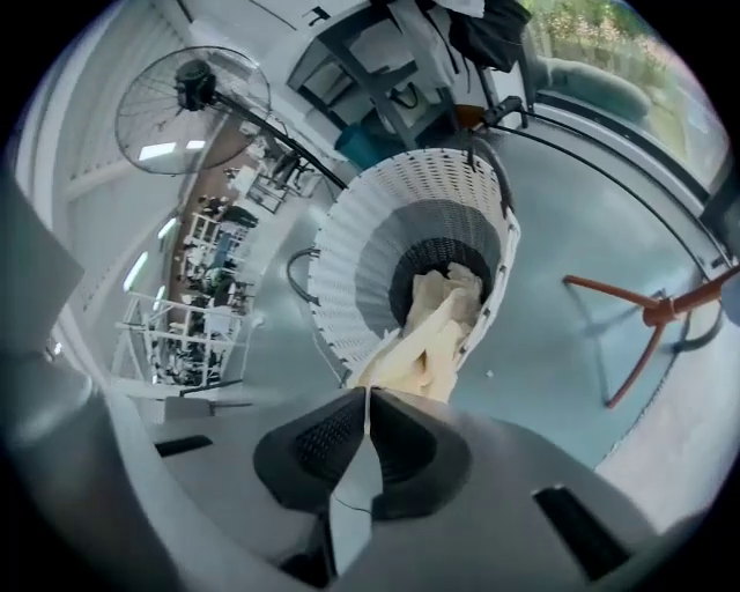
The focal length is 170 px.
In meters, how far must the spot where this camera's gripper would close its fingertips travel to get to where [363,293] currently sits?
0.360

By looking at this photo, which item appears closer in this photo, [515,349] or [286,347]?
[515,349]

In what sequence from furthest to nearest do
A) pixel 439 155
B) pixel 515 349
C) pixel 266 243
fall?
pixel 266 243 → pixel 515 349 → pixel 439 155

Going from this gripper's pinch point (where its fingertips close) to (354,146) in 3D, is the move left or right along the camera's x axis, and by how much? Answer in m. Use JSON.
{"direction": "left", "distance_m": 0.073}

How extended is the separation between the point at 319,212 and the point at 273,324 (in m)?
1.012

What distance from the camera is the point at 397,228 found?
1.524ft

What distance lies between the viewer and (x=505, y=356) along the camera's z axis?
422mm

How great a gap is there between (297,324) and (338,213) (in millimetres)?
924

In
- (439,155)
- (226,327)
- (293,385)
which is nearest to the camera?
(439,155)

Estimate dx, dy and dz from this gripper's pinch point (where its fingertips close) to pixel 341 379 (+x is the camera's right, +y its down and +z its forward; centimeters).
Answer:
(-12.2, 30.8, 65.8)

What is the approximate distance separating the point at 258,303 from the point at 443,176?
2.026m

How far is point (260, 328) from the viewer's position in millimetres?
1554

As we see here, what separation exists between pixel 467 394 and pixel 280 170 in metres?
3.148

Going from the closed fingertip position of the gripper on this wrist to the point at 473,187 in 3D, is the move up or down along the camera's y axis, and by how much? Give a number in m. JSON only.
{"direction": "up", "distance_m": 0.269}

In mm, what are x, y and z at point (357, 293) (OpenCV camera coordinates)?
(-30, -22, 442)

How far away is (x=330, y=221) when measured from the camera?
36.0 centimetres

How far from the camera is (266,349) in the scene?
4.531ft

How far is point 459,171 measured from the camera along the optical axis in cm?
25.6

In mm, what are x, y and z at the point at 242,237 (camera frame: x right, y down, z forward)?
(-3546, -1797, 4075)

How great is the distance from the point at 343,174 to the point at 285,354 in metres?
1.478

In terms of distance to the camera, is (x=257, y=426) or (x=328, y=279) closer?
(x=328, y=279)

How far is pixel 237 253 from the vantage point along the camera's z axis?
12.956ft

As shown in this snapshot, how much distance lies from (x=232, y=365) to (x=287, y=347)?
180.6 centimetres

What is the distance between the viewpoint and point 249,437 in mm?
1353

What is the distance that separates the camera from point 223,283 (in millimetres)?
2344

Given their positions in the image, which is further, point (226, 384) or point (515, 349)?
point (226, 384)

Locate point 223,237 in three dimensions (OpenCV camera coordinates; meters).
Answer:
(-3.739, -1.655, 3.562)
